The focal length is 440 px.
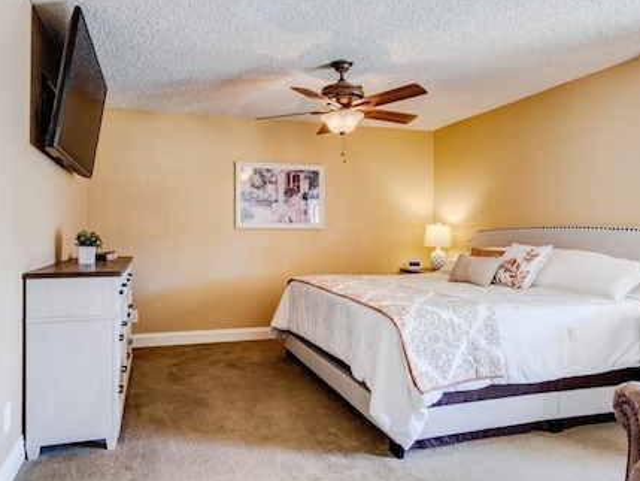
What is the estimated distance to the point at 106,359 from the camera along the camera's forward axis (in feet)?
7.81

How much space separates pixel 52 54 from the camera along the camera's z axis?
9.60 feet

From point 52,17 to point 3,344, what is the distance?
1.98 meters

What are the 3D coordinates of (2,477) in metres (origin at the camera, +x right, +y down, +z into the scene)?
(-1.45, 1.07, 1.92)

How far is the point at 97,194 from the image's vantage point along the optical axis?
4478 mm

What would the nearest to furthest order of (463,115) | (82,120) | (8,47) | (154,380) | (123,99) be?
(8,47), (82,120), (154,380), (123,99), (463,115)

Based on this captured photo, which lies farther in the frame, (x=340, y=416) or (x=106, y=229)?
(x=106, y=229)

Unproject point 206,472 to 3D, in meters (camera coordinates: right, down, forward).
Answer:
(-0.59, 1.18, 2.25)

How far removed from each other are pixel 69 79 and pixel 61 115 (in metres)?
0.19

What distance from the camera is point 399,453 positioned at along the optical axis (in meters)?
2.49

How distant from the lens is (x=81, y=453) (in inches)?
92.8

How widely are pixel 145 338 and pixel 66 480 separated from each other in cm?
261

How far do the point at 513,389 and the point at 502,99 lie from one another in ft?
9.93

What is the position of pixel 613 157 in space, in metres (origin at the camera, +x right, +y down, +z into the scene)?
(2.31, -0.66, 3.74)

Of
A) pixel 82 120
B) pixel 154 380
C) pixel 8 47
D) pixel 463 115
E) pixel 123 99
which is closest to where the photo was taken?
pixel 8 47

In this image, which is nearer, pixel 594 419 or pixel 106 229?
pixel 594 419

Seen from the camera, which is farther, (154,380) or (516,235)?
(516,235)

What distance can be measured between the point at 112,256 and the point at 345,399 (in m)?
2.00

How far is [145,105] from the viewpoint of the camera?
4.45 metres

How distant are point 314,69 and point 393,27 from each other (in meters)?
0.89

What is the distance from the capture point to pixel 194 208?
484 centimetres

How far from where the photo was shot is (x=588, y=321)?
2924 mm

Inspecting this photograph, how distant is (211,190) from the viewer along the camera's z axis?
4901mm
